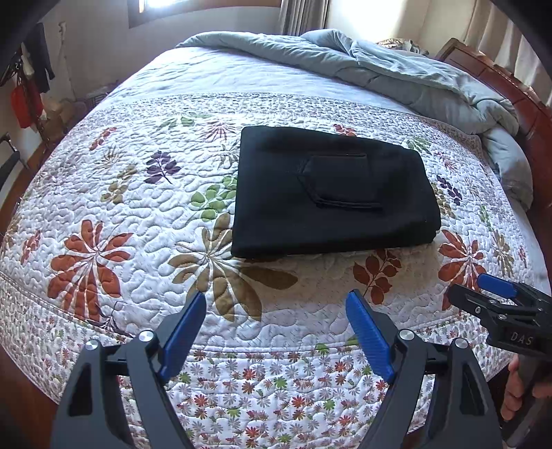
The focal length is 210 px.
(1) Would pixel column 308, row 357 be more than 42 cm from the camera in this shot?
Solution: Nope.
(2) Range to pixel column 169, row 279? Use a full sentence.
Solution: The z-distance from the camera to pixel column 169, row 279 is 22.0 cm.
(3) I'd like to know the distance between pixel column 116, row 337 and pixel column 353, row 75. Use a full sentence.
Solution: The distance of pixel column 116, row 337 from pixel column 353, row 75 is about 103.8 cm.
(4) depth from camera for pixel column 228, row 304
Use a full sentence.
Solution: The distance from the camera to pixel column 228, row 304 is 21.8 cm.
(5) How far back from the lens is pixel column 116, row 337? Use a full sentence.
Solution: Pixel column 116, row 337 is at a depth of 17.3 cm.
